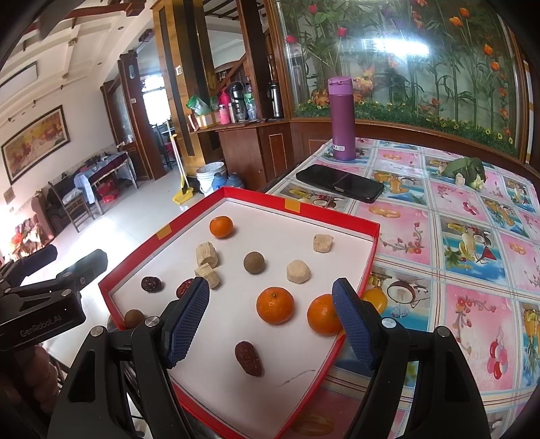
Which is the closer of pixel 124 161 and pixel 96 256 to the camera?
pixel 96 256

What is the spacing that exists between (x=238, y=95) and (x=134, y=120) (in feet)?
7.65

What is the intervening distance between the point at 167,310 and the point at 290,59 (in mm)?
1632

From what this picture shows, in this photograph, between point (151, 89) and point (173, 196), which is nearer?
point (173, 196)

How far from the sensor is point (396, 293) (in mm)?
177

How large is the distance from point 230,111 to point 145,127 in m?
2.24

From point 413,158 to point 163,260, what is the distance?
615mm

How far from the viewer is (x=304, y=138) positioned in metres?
1.39

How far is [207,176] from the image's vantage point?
1.80 metres

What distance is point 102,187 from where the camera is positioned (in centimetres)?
285.5

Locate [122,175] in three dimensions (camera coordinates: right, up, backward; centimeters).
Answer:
(-276.6, 95.8, -315.2)

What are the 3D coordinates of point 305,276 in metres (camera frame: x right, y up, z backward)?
(0.037, -0.051, -0.201)

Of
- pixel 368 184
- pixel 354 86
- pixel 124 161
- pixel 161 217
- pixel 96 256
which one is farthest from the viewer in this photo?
pixel 124 161

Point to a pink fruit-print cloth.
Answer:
(473, 270)

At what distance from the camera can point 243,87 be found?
4.949ft

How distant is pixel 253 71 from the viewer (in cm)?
124.2

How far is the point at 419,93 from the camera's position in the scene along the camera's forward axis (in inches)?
32.54

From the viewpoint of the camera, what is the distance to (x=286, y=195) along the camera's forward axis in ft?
1.21
